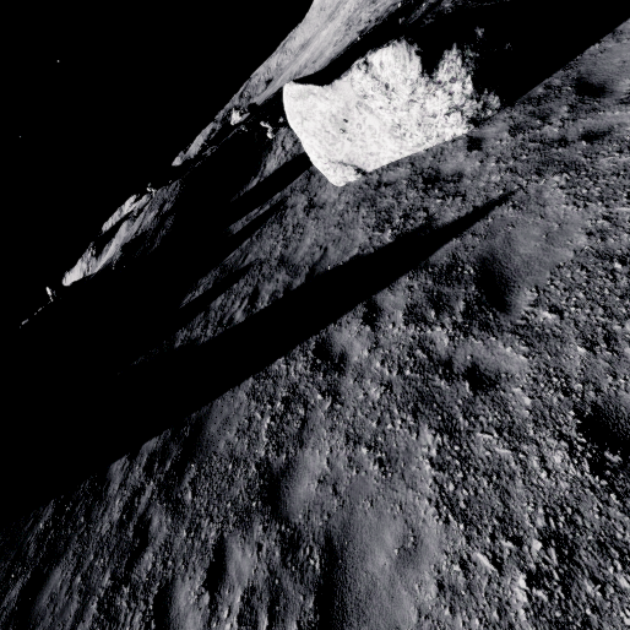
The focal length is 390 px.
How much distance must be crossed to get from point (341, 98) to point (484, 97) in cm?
295

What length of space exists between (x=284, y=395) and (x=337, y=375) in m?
1.08

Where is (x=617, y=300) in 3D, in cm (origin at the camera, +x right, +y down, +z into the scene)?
(306, -14, 377)

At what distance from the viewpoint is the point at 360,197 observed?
9296 mm

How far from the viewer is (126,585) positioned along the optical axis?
6.13 m

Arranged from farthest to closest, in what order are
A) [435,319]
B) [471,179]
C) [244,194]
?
1. [244,194]
2. [471,179]
3. [435,319]

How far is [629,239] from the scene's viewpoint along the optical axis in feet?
13.4

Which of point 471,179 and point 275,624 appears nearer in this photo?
point 275,624

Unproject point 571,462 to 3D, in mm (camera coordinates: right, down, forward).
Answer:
(2206, 1264, 3228)

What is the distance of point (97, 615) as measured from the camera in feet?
20.1

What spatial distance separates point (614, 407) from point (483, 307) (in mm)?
1900

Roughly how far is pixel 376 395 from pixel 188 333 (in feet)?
23.1

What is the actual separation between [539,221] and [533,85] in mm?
4067

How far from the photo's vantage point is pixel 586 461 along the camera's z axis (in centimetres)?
316

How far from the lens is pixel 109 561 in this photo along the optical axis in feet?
22.1

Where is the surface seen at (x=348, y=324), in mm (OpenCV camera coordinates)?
(580, 150, 6508)

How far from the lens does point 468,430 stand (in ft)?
13.2

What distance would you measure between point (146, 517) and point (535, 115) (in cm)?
965

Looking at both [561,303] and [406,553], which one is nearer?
[406,553]

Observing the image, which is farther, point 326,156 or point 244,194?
point 244,194

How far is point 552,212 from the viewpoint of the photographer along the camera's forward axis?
16.6ft

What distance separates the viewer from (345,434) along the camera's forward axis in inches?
201

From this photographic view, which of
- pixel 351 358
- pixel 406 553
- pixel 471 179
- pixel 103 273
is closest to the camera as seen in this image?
pixel 406 553
